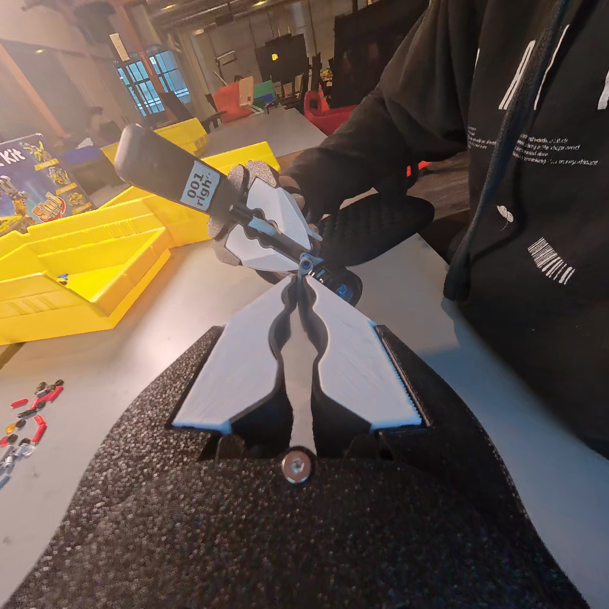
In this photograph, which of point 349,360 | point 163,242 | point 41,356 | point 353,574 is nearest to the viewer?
point 353,574

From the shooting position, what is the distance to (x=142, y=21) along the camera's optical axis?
4116mm

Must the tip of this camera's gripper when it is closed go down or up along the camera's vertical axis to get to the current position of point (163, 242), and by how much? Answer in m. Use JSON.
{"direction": "up", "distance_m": 0.091}

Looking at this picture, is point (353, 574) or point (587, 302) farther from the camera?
point (587, 302)

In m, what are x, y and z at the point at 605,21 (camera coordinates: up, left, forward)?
(0.121, -0.128, 0.109)

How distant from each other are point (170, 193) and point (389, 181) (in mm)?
318

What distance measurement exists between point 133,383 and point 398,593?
29.8cm

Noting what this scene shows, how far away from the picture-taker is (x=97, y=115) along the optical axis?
3.105m

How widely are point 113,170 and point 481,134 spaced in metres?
1.053

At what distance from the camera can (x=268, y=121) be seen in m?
1.235

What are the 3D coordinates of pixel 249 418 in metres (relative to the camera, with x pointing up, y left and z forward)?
(-0.029, 0.014, 0.066)

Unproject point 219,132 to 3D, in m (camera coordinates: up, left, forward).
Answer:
(0.869, 0.431, 1.292)

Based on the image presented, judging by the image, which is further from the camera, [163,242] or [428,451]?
[163,242]

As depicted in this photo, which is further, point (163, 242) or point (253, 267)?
point (163, 242)

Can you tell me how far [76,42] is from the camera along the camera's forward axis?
12.378ft

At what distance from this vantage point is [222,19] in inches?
167.91

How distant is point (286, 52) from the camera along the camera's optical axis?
13.004ft

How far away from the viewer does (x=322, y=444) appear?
17.8cm

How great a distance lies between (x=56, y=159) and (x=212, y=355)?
715 mm

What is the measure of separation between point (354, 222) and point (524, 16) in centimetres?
22.7

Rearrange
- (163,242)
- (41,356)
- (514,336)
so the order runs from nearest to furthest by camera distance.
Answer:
(514,336)
(41,356)
(163,242)

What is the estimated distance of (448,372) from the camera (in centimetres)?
19.6

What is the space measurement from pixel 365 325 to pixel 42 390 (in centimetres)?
37.8

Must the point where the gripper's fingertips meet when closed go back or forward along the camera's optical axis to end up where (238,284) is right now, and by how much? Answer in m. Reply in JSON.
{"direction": "forward", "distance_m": 0.201}

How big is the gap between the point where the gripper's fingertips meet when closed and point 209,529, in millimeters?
122

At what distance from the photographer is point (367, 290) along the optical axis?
0.285 meters

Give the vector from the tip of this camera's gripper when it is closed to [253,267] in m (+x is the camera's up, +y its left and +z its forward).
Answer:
(0.014, 0.039, 0.042)
